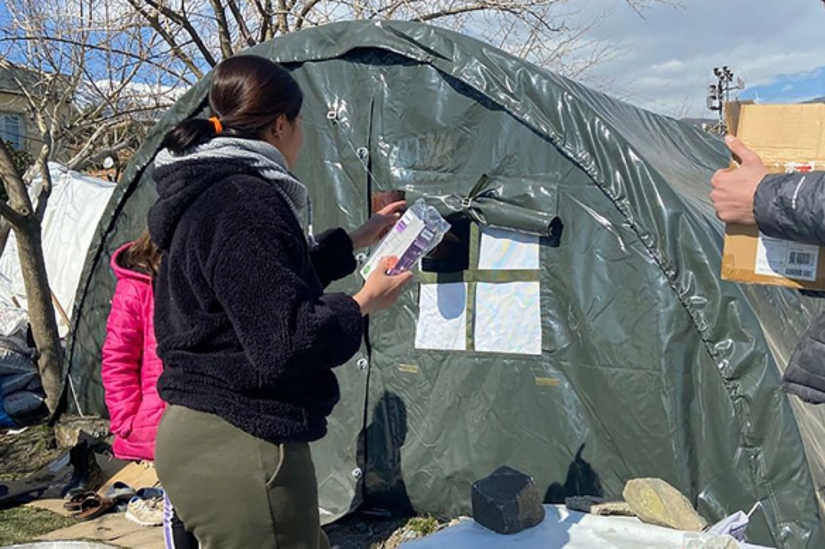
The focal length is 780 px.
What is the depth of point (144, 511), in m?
4.422
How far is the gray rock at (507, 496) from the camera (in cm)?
268.9
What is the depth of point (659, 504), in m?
2.797
